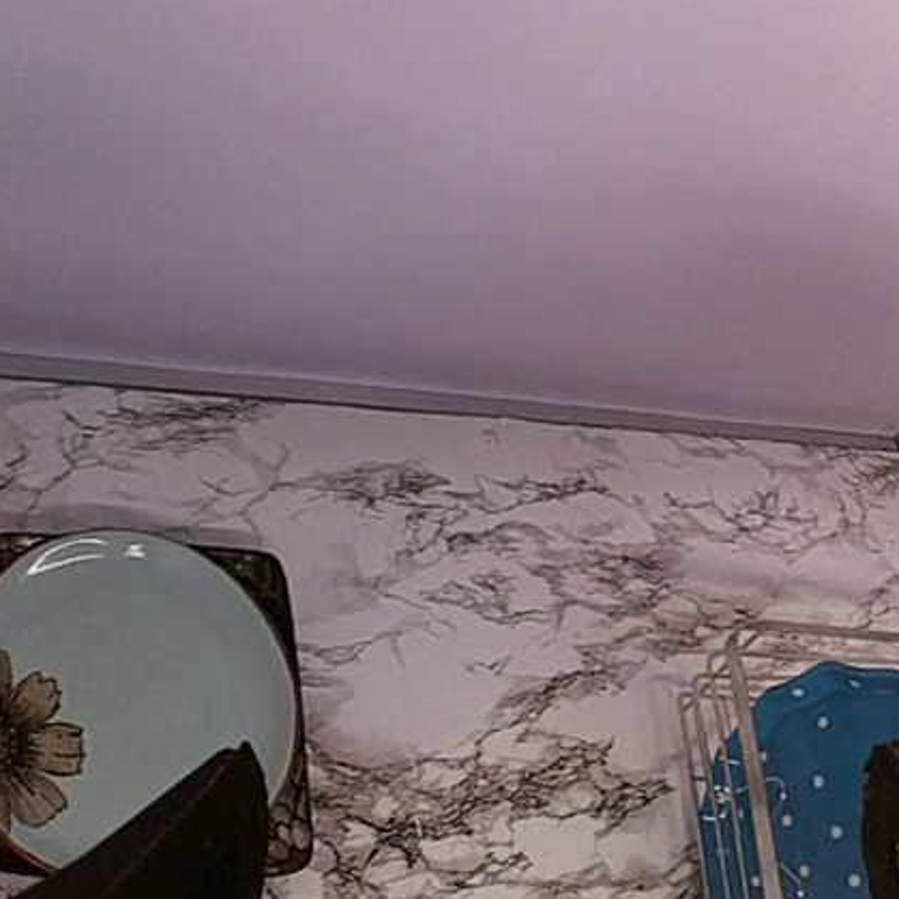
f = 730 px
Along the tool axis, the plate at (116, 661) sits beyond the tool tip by 7 in.
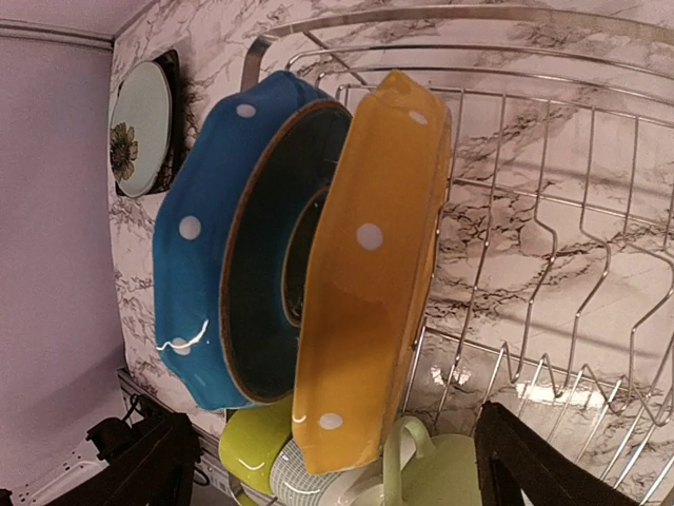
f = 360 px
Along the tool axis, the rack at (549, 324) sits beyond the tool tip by 5 in.
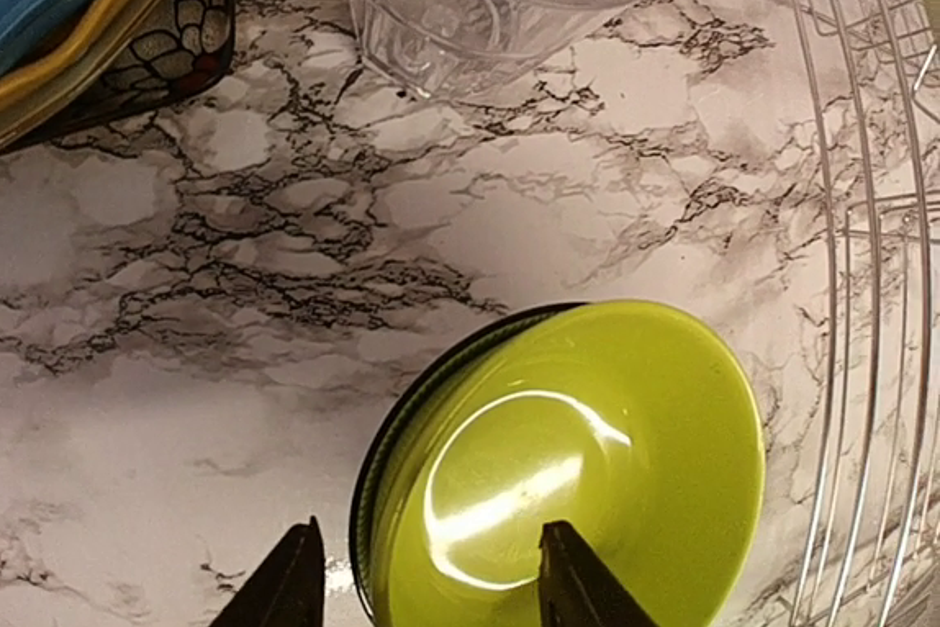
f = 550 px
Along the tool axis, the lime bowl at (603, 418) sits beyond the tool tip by 2 in.
